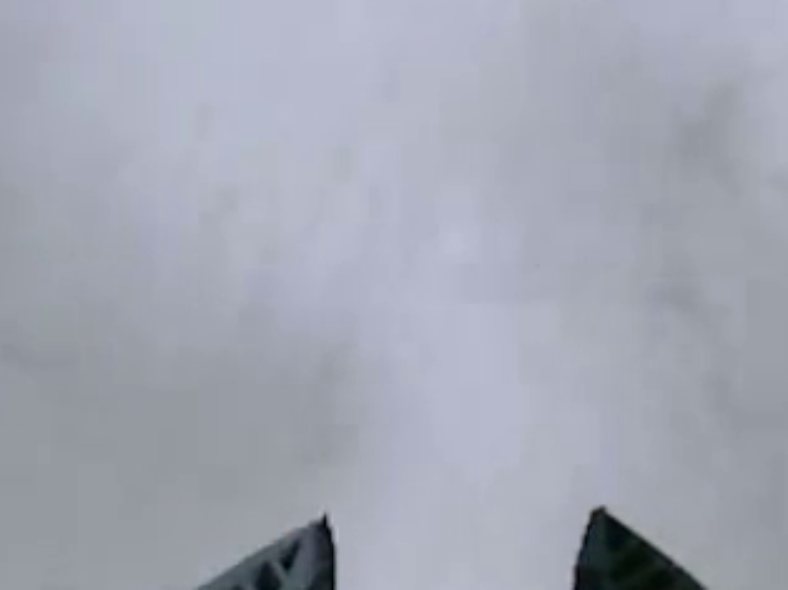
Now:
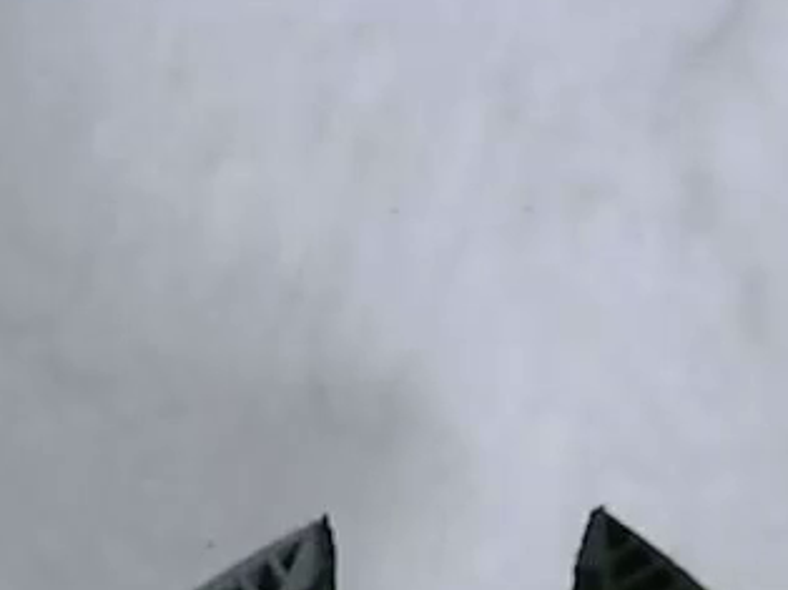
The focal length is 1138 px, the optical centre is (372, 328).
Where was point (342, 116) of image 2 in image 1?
[360, 167]
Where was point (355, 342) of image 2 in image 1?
[365, 374]
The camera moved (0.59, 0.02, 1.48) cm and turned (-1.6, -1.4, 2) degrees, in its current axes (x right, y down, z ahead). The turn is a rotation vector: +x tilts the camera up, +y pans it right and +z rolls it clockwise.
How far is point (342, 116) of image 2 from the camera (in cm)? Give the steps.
In image 1: (360, 167)
Lens distortion: small
Without the rotation = (360, 167) rotated by (1.6, 1.4, -2) degrees = (382, 134)
Disparity in x = 382 - 342 = 40 px
Pixels from centre = 382 - 372 = 10 px
Depth = (focal length * move right - pixels from centre * move ahead) / disparity = (1138 * 0.59 - 10 * 1.48) / 40 = (671.42 - 14.8) / 40 = 656.62 / 40 = 16.4 cm
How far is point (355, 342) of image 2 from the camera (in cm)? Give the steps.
In image 1: (365, 374)
Lens distortion: small
Without the rotation = (365, 374) rotated by (1.6, 1.4, -2) degrees = (394, 342)
Disparity in x = 394 - 355 = 39 px
Pixels from centre = 394 - 372 = 22 px
Depth = (focal length * move right - pixels from centre * move ahead) / disparity = (1138 * 0.59 - 22 * 1.48) / 39 = (671.42 - 32.56) / 39 = 638.86 / 39 = 16.4 cm
